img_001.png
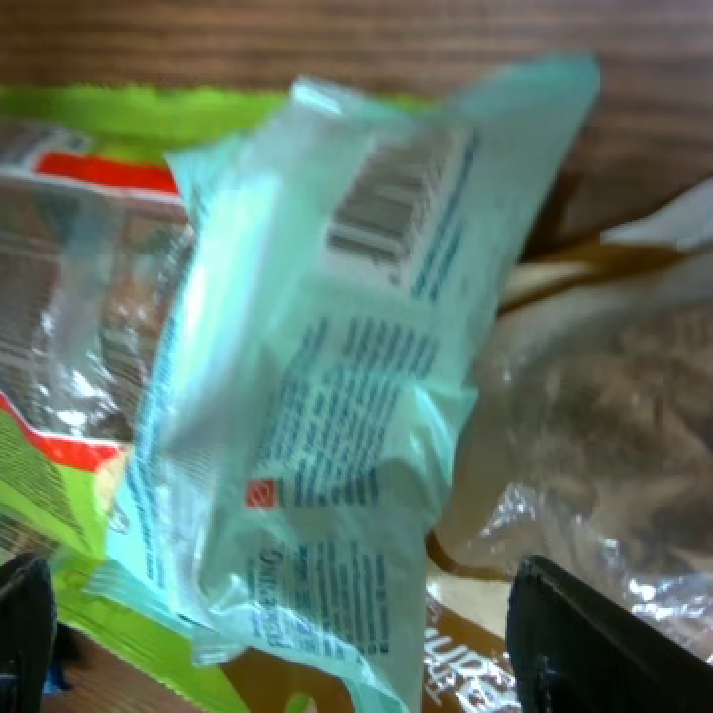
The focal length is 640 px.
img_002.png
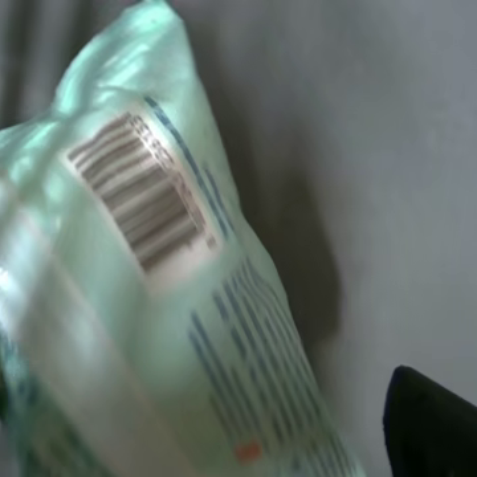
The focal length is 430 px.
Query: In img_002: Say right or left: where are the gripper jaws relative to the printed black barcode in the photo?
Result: right
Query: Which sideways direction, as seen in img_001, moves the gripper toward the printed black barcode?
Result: left
